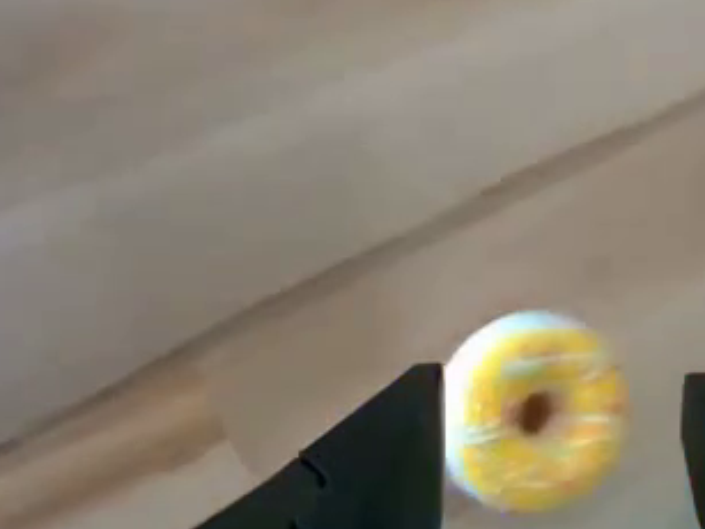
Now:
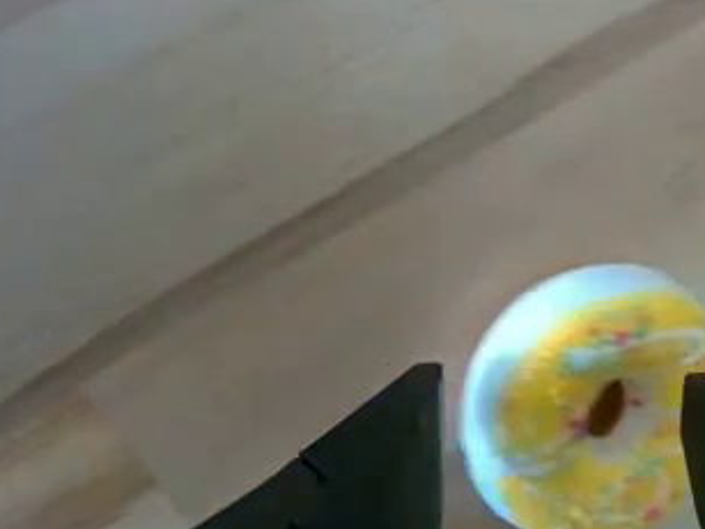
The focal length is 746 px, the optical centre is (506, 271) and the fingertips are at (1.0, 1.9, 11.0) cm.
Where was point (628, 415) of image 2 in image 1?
[553, 420]
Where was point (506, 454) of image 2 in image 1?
[462, 428]
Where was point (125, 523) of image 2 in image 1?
[201, 463]
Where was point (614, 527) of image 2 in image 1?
[536, 491]
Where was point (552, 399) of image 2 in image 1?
[493, 393]
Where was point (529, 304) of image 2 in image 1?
[481, 334]
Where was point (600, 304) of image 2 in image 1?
[528, 332]
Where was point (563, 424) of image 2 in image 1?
[501, 409]
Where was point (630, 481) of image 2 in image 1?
[549, 454]
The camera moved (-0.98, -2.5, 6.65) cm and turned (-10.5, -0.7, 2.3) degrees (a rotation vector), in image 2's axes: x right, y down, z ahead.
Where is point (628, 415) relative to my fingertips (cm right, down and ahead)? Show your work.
Match in image 1: (553, 420)
Lens distortion: small
With the camera's turn undone = (553, 420) rotated by (10.5, 0.7, -2.3) degrees = (564, 279)
Disparity in y = 279 - 415 = -136 px
Pixels from centre = 279 - 271 = 8 px
Depth = (focal length × move down - pixels from centre × move ahead) / disparity = (746 × (-2.5) - 8 × 6.65) / (-136) = (-1865 - 53.2) / (-136) = -1918.2 / (-136) = 14.1 cm
Right of the camera = (x - centre x) × depth / focal length = (628 - 506) × 14.1 / 746 = 2.3 cm
Down from the camera = (y - centre y) × depth / focal length = (415 - 271) × 14.1 / 746 = 2.7 cm
From the fingertips = (right, down, depth) - fingertips = (2.3, 2.7, 14.1) - (1.0, 1.9, 11.0) = (1.3, 0.8, 3.1) cm
If I closed now, would that point be between the fingertips? no
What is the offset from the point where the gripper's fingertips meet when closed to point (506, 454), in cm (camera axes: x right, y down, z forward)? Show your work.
Match in image 1: (462, 428)
Lens distortion: small
With the camera's turn undone = (462, 428) rotated by (10.5, 0.7, -2.3) degrees = (475, 290)
Disparity in y = 290 - 454 = -164 px
Pixels from centre = 290 - 271 = 19 px
Depth = (focal length × move down - pixels from centre × move ahead) / disparity = (746 × (-2.5) - 19 × 6.65) / (-164) = (-1865 - 126.35) / (-164) = -1991.35 / (-164) = 12.1 cm
Right of the camera = (x - centre x) × depth / focal length = (506 - 506) × 12.1 / 746 = 0.0 cm
Down from the camera = (y - centre y) × depth / focal length = (454 - 271) × 12.1 / 746 = 3.0 cm
From the fingertips = (right, down, depth) - fingertips = (0.0, 3.0, 12.1) - (1.0, 1.9, 11.0) = (-1.0, 1.1, 1.1) cm
If I closed now, would that point be between the fingertips? maybe
